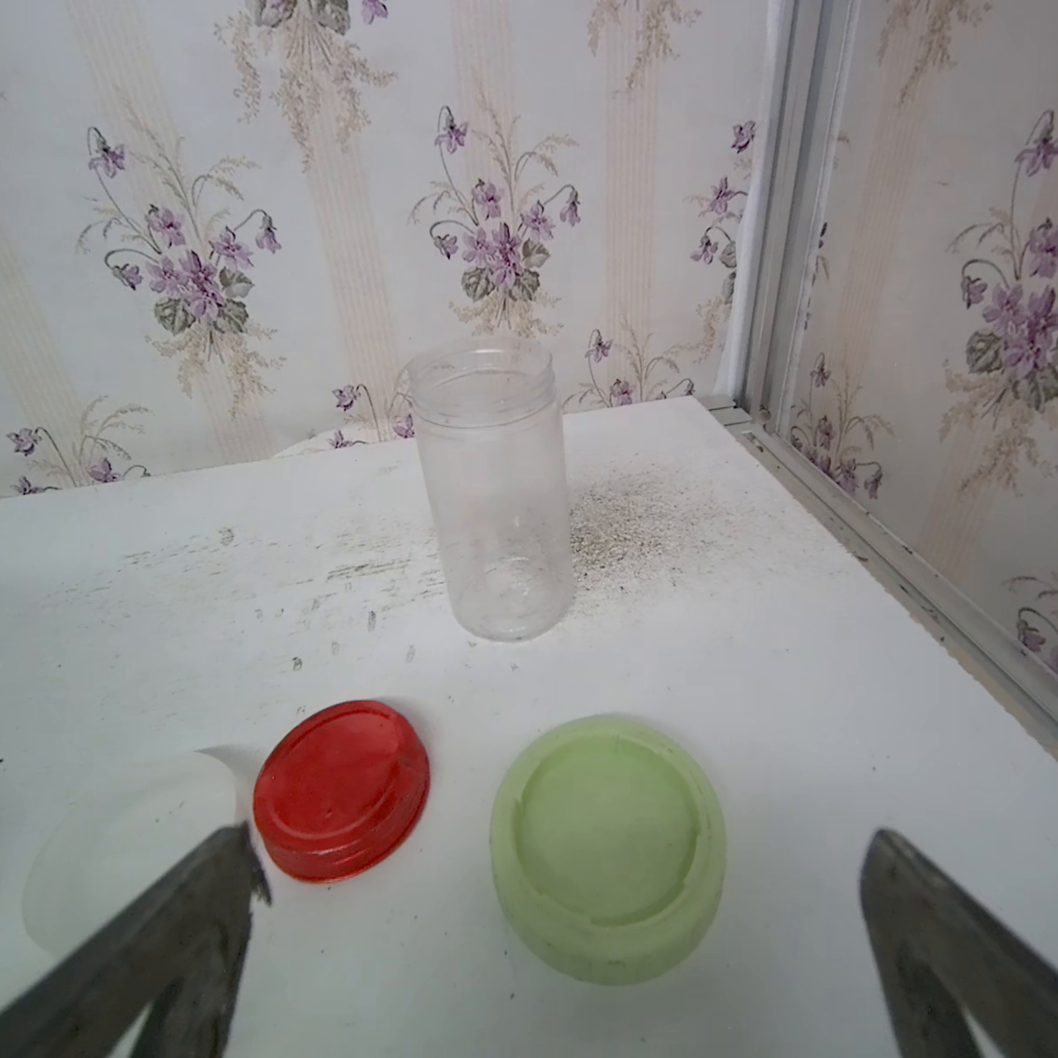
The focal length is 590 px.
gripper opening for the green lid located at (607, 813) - 0.08 m.
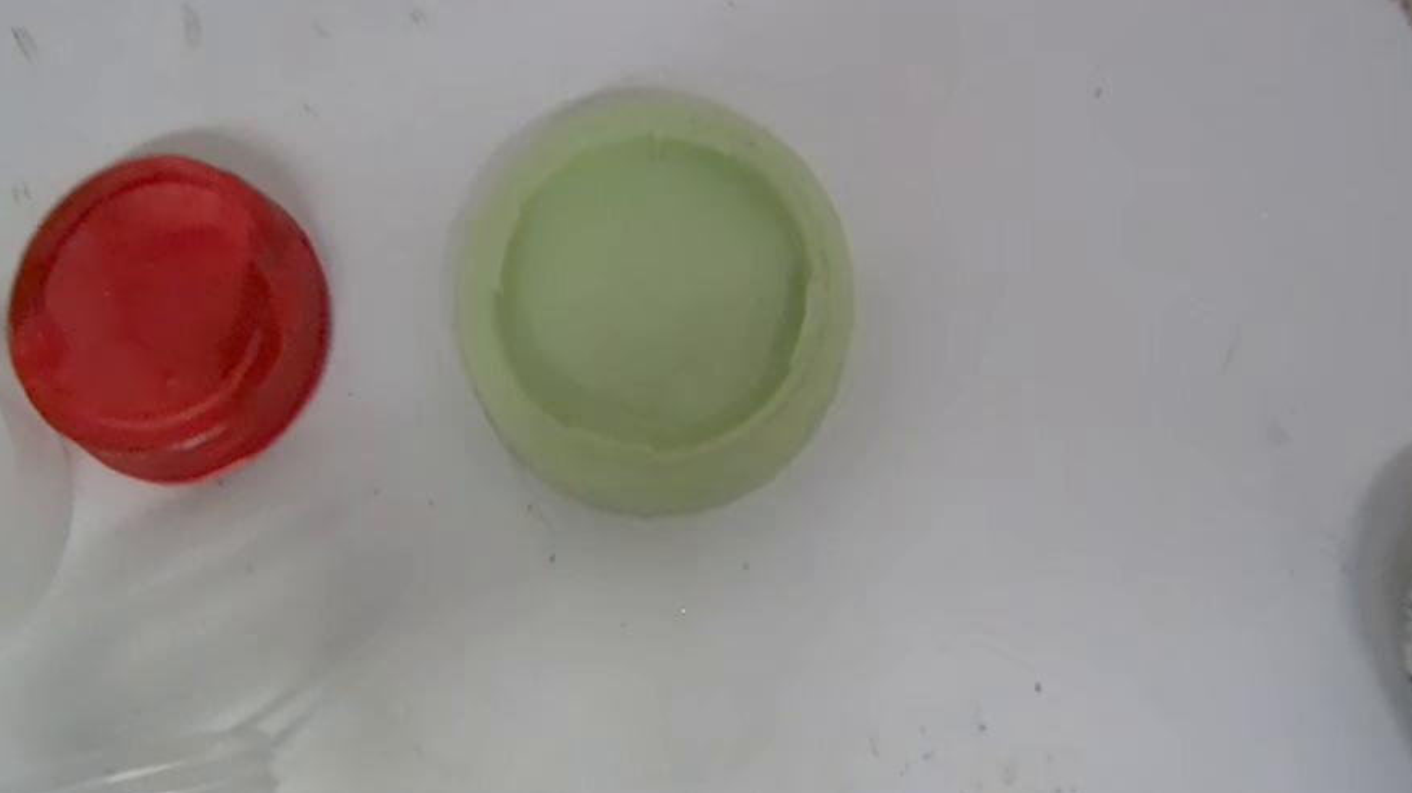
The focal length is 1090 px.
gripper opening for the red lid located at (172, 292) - 0.06 m.
